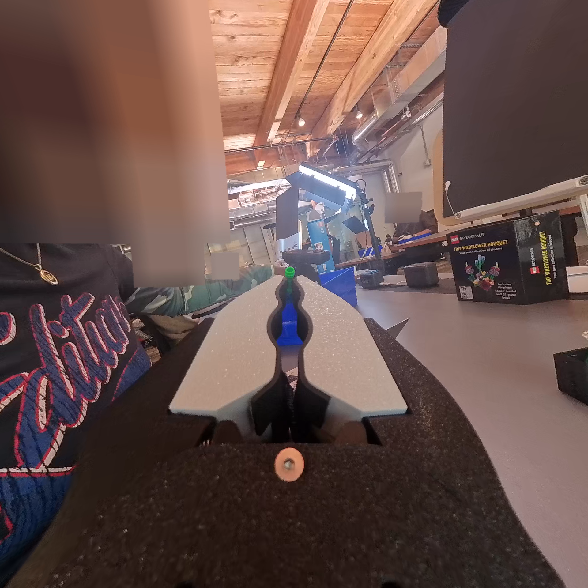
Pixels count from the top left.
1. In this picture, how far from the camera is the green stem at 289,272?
12.7 cm
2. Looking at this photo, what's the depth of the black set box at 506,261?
38.9 cm
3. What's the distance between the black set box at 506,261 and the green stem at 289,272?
42.9 cm
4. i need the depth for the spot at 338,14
281.0 cm
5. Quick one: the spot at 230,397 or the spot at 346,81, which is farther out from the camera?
the spot at 346,81
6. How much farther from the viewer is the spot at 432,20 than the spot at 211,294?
260.6 cm
